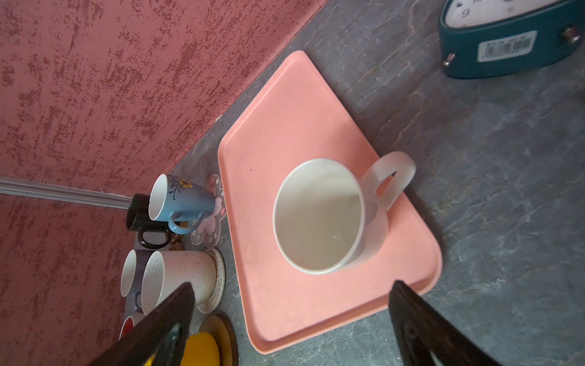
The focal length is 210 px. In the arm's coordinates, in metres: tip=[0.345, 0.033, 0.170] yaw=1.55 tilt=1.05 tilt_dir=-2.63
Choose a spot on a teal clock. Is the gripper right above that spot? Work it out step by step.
Teal clock: at (500, 37)
Spot straight below the gripper: (391, 277)
Offset right in the image ~ 0.120 m
Offset up in the image ~ 0.157 m
Image right, in the arm's axes = (cos(yaw), sin(yaw)) = (cos(1.55), sin(1.55)) = (0.021, 1.000)
Image up, in the arm's axes = (-sin(yaw), cos(yaw)) = (-1.000, 0.021)
Move = offset right * image right + offset up * image up = 0.120 * (0.021, 1.000) + 0.157 * (-1.000, 0.021) = (-0.154, 0.123) m
Target = tip + move = (0.345, 0.033) + (-0.154, 0.123) = (0.191, 0.156) m
Distance to move = sqrt((-0.154)**2 + 0.123**2) = 0.197 m
Lined up (within 0.02 m)? 0.197 >= 0.02, so no
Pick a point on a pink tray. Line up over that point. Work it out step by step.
Pink tray: at (295, 125)
Spot straight below the gripper: (391, 277)
Offset right in the image ~ -0.107 m
Offset up in the image ~ 0.211 m
Image right, in the arm's axes = (cos(yaw), sin(yaw)) = (cos(1.55), sin(1.55)) = (0.021, 1.000)
Image up, in the arm's axes = (-sin(yaw), cos(yaw)) = (-1.000, 0.021)
Move = offset right * image right + offset up * image up = -0.107 * (0.021, 1.000) + 0.211 * (-1.000, 0.021) = (-0.213, -0.103) m
Target = tip + move = (0.345, 0.033) + (-0.213, -0.103) = (0.132, -0.070) m
Distance to move = sqrt((-0.213)**2 + (-0.103)**2) = 0.237 m
Already lined up (within 0.02 m)? 0.237 >= 0.02, so no
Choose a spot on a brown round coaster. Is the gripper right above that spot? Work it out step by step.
Brown round coaster: at (216, 325)
Spot straight below the gripper: (391, 277)
Offset right in the image ~ -0.284 m
Offset up in the image ~ -0.076 m
Image right, in the arm's axes = (cos(yaw), sin(yaw)) = (cos(1.55), sin(1.55)) = (0.021, 1.000)
Image up, in the arm's axes = (-sin(yaw), cos(yaw)) = (-1.000, 0.021)
Move = offset right * image right + offset up * image up = -0.284 * (0.021, 1.000) + (-0.076) * (-1.000, 0.021) = (0.070, -0.286) m
Target = tip + move = (0.345, 0.033) + (0.070, -0.286) = (0.415, -0.253) m
Distance to move = sqrt(0.070**2 + (-0.286)**2) = 0.294 m
Lined up (within 0.02 m)? 0.294 >= 0.02, so no
